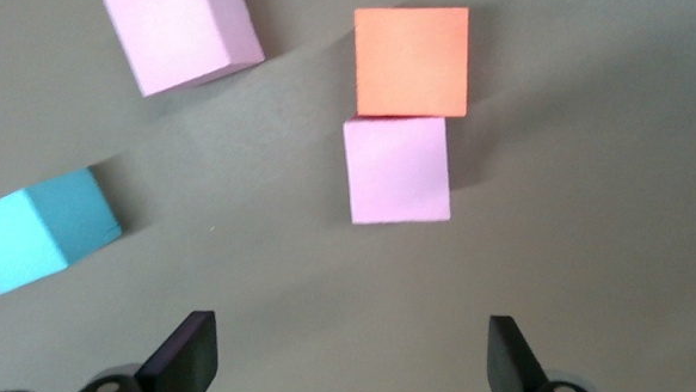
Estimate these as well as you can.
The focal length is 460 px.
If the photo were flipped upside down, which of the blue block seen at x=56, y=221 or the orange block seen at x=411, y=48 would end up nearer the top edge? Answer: the blue block
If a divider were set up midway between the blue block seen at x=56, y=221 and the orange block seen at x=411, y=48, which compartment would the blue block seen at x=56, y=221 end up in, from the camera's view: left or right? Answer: left
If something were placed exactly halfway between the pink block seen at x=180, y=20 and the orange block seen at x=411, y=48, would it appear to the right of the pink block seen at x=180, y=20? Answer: yes
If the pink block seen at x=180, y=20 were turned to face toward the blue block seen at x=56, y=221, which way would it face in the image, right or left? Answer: left
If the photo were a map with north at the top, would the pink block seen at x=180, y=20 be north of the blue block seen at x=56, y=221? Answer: yes
